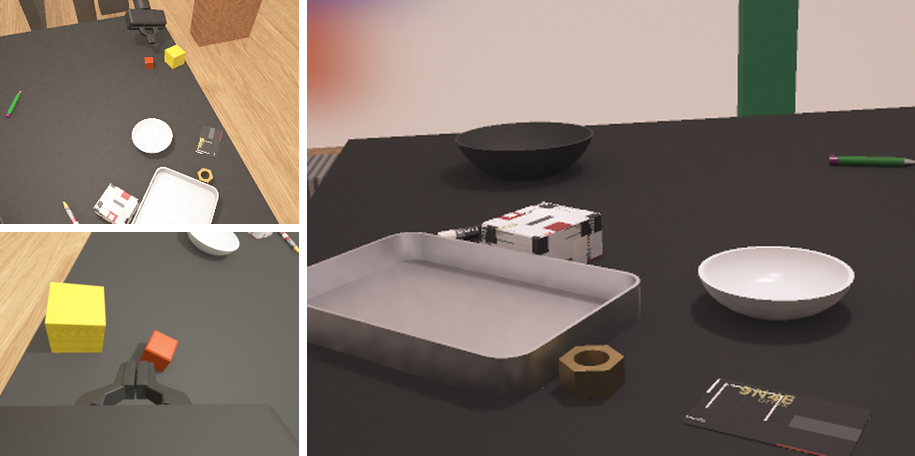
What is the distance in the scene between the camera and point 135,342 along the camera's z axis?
0.235m

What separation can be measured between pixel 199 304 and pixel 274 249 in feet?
1.029

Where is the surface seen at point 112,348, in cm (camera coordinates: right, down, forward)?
(-4.0, 0.5, 22.2)

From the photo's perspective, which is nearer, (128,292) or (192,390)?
(192,390)

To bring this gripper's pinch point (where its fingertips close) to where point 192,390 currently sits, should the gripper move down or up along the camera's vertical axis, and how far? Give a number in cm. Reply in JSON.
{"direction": "down", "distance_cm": 3.0}

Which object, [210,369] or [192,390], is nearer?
[192,390]

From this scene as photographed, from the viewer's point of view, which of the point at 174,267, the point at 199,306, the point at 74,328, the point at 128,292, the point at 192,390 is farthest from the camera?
the point at 174,267

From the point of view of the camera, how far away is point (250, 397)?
0.770 ft

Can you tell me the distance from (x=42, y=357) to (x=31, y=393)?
0.035m

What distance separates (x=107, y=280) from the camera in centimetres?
27.6

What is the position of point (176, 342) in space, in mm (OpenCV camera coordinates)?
(28, -2, 215)

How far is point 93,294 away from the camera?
0.635ft

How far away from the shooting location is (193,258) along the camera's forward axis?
0.361 meters

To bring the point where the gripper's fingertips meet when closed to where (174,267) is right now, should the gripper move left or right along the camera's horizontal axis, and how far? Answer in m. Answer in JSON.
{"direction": "right", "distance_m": 0.050}

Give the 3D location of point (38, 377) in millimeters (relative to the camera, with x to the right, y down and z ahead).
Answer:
(-100, 30, 187)

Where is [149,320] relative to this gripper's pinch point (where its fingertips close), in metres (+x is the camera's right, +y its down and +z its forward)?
(0.010, -0.047, 0.100)

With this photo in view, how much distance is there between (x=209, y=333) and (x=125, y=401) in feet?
0.468

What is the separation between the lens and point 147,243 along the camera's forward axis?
349mm

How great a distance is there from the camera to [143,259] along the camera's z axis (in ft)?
1.058

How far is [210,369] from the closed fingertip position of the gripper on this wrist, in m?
0.116

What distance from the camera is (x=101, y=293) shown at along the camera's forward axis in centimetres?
19.7

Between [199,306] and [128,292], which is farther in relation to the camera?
[199,306]

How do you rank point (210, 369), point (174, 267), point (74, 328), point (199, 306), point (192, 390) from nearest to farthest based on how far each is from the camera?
point (74, 328) < point (192, 390) < point (210, 369) < point (199, 306) < point (174, 267)

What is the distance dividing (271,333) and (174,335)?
0.510ft

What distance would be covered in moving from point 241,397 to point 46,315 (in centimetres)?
21.2

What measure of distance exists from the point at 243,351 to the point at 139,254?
21.1 centimetres

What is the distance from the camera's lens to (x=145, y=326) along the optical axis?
0.823ft
